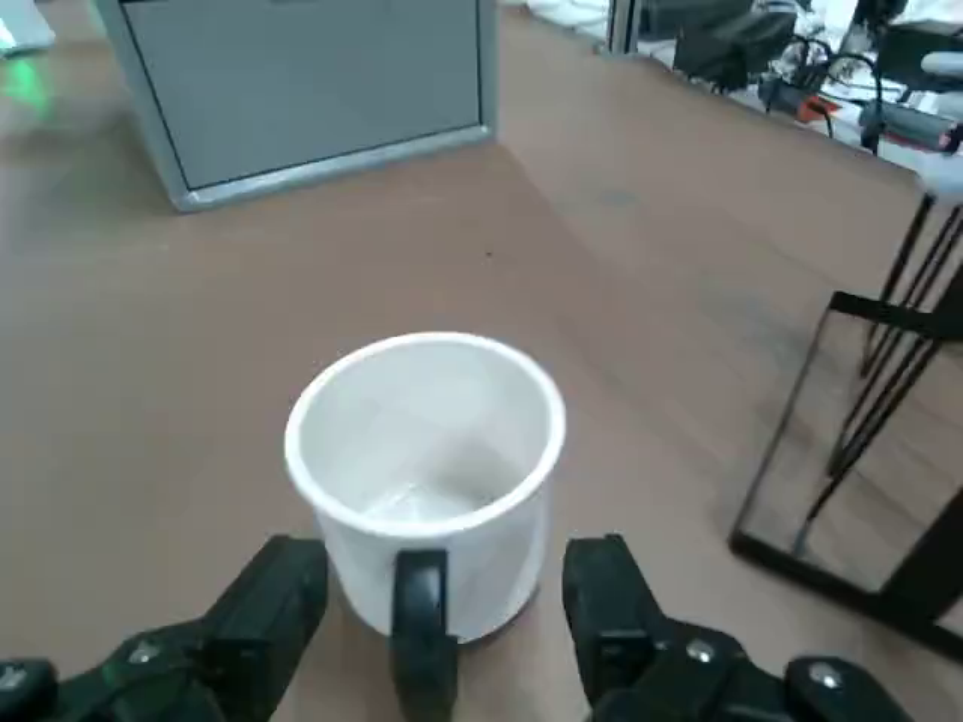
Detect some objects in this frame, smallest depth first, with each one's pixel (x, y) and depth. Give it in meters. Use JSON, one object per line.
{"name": "white mug", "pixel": [450, 444], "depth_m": 0.261}
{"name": "gray metal box", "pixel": [233, 100], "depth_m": 0.505}

